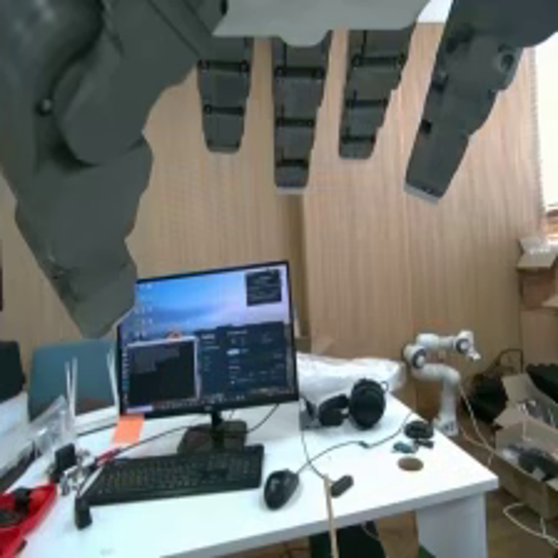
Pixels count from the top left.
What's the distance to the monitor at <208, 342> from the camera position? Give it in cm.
Close to 103.6 cm.
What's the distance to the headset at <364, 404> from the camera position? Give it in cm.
Close to 100.8 cm.
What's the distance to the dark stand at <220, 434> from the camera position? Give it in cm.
Close to 103.9 cm.
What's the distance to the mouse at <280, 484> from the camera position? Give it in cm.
Close to 74.8 cm.
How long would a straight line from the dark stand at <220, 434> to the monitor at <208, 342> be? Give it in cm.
About 21.6 cm.
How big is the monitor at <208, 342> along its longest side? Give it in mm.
Around 531 mm, longest side.
